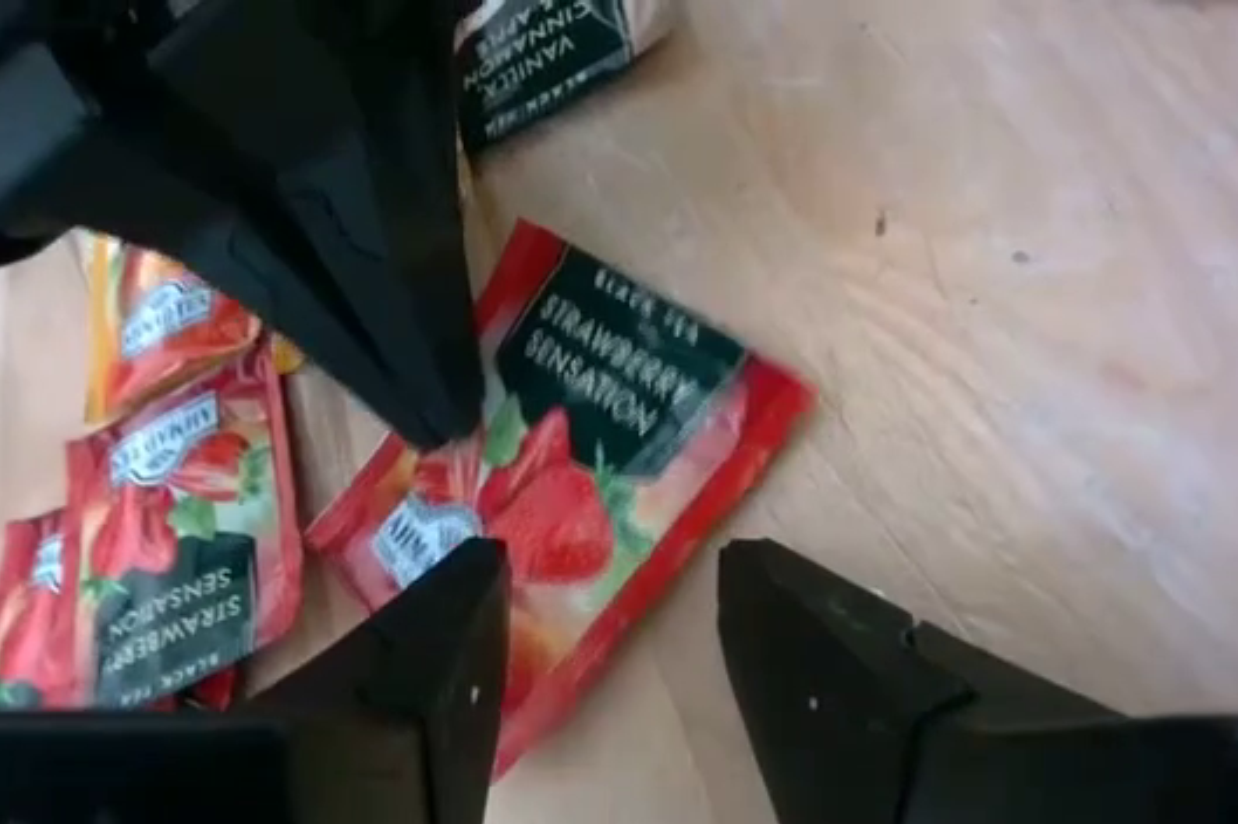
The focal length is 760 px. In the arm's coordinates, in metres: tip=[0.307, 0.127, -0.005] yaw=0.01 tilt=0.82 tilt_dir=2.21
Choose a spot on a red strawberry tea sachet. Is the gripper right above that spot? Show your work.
Red strawberry tea sachet: at (607, 445)
Spot straight below the gripper: (615, 556)
Error right in the image ≈ -0.001 m
Error up in the image ≈ 0.016 m
Image right, in the arm's axes = (cos(yaw), sin(yaw)) = (cos(0.01), sin(0.01)) = (1.000, 0.010)
Image up, in the arm's axes = (-sin(yaw), cos(yaw)) = (-0.010, 1.000)
Move = error right × image right + error up × image up = -0.001 × (1.000, 0.010) + 0.016 × (-0.010, 1.000) = (-0.001, 0.016) m
New position = tip + move = (0.307, 0.127) + (-0.001, 0.016) = (0.306, 0.143) m
Length of the move = √((-0.001)² + 0.016²) = 0.016 m
Lined up (within 0.02 m)? 0.016 < 0.02, so yes
